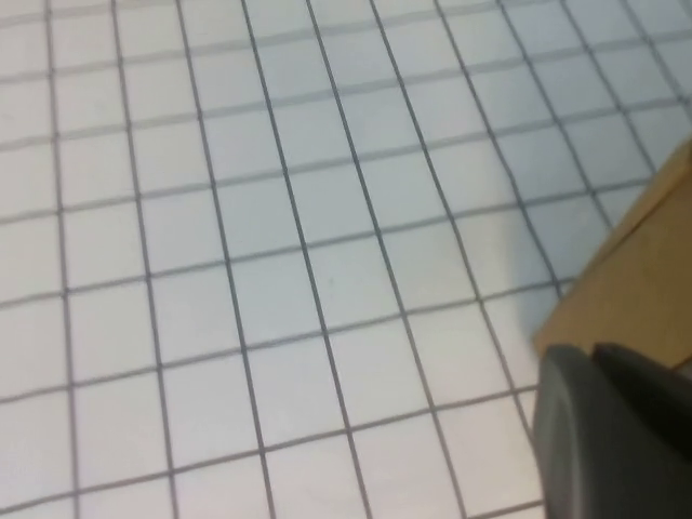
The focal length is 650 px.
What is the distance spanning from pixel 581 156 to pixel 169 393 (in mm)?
275

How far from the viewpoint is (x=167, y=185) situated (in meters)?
0.38

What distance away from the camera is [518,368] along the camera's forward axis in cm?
33.1

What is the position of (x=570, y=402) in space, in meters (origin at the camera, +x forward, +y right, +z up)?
(0.094, 0.033, -0.020)

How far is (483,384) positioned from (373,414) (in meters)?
0.06

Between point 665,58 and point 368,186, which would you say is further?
point 665,58

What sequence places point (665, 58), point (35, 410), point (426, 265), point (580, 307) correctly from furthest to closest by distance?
point (665, 58), point (426, 265), point (35, 410), point (580, 307)

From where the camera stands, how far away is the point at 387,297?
348 millimetres

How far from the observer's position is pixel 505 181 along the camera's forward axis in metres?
0.39

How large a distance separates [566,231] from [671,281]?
15.6cm

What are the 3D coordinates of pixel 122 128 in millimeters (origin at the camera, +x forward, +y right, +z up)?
(398, -130, 84)

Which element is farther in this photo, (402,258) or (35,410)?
(402,258)

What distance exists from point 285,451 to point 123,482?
0.07 meters

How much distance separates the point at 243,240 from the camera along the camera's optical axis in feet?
1.19

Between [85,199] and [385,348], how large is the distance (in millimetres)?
189

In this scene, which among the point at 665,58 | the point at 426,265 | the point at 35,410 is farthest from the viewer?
the point at 665,58

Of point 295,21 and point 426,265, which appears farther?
point 295,21

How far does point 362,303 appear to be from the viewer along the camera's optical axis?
13.61 inches

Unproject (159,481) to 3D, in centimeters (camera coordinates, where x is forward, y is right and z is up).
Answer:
(30.0, -8.1, -9.8)

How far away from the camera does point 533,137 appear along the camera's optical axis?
404 mm

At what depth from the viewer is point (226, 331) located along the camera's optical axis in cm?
33.6

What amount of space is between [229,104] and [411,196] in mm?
129

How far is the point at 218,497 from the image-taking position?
29.7 cm
